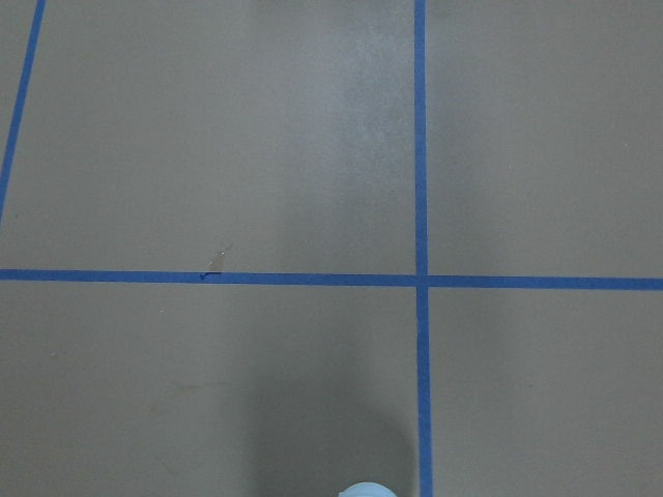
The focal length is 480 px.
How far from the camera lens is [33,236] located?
17.70 inches

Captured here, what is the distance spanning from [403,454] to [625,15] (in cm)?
45.1

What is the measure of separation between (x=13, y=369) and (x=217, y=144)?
0.891 feet

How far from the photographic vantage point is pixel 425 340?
0.40 m

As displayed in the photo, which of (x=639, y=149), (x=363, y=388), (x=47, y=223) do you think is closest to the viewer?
(x=363, y=388)

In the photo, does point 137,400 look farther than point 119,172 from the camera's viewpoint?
No

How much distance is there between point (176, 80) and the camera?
475mm

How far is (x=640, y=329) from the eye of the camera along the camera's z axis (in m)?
0.39

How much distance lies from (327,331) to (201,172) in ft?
0.63

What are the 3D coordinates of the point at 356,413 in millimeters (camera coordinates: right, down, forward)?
(21, 137, 392)

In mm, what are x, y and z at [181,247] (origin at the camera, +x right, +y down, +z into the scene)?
(-137, 1, 435)

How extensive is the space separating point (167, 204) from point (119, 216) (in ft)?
0.15

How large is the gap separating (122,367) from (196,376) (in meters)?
0.07

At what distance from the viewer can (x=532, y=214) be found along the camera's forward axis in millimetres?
416

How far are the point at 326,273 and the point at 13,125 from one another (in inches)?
13.87

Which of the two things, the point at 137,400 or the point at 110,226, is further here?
the point at 110,226

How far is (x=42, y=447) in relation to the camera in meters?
0.41

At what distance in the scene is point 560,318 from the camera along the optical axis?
0.40m

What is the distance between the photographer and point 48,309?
433 mm

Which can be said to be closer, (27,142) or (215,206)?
(215,206)

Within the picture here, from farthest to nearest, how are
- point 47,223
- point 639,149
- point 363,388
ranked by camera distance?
point 47,223, point 639,149, point 363,388

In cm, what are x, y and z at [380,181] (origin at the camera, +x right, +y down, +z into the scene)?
(4.4, -5.9, 43.4)

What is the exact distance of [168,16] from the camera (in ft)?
1.62
